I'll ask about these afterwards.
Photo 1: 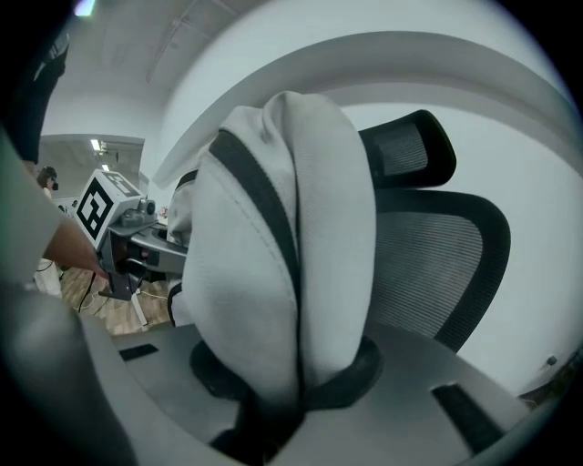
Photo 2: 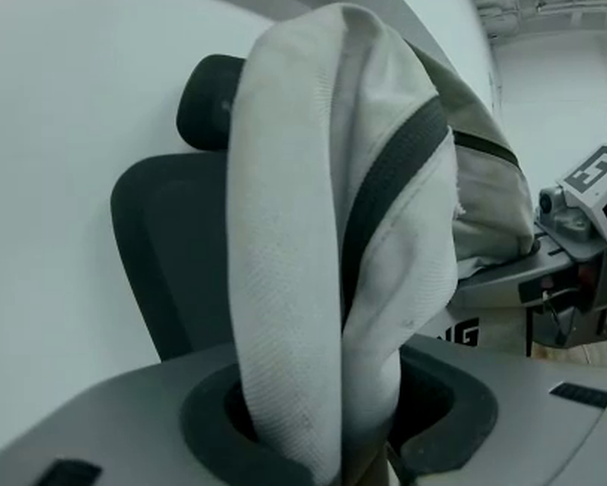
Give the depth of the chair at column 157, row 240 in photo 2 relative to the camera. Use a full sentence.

The camera is 27.5 centimeters from the chair at column 157, row 240 in photo 2.

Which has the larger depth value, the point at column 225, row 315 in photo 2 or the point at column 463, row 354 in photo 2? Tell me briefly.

Probably the point at column 225, row 315 in photo 2.

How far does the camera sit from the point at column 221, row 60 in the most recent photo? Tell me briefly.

That's 26.8 centimeters.

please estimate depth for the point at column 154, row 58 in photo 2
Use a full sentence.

The point at column 154, row 58 in photo 2 sits about 24.4 centimeters away.

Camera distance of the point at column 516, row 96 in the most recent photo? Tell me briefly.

166.8 centimeters.

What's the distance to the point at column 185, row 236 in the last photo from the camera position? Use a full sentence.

The point at column 185, row 236 in the last photo sits about 29.3 centimeters away.

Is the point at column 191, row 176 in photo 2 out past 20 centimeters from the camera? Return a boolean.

True

